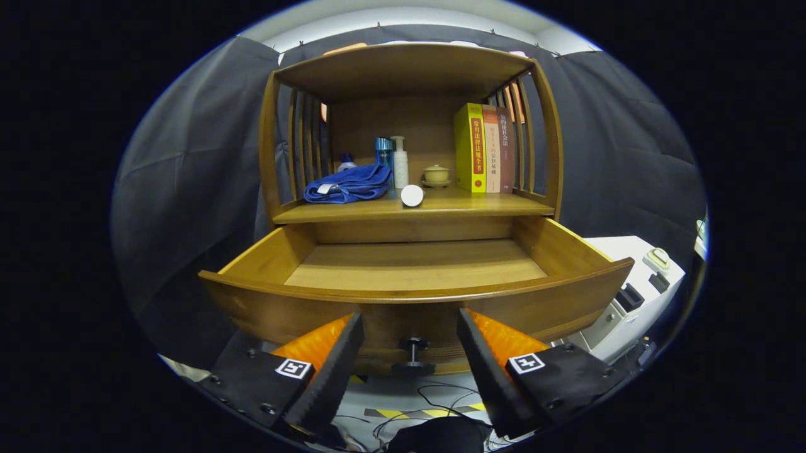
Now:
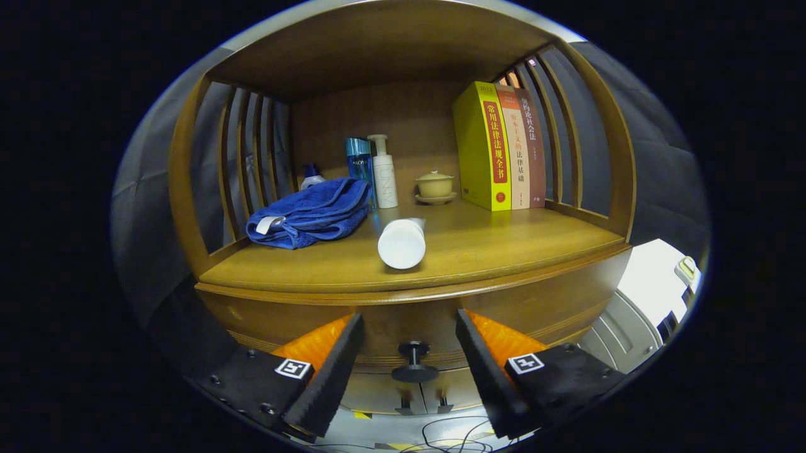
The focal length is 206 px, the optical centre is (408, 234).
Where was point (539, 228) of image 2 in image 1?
[495, 200]
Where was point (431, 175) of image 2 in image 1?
[433, 167]
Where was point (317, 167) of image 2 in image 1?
[351, 156]
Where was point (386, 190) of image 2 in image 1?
[401, 176]
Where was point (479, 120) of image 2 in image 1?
[467, 131]
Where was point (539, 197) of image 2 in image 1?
[508, 186]
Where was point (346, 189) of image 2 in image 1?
[377, 171]
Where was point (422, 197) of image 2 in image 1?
[426, 182]
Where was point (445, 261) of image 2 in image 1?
[431, 206]
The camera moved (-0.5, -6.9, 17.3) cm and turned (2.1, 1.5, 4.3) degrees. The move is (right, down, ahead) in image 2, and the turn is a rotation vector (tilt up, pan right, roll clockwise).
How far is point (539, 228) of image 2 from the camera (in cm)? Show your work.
Same point in image 1: (495, 200)
Lens distortion: too large to triangulate
Depth by eye: about 21.9 cm
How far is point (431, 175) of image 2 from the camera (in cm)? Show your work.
Same point in image 1: (433, 167)
Lens distortion: too large to triangulate
Depth by eye: about 38.9 cm
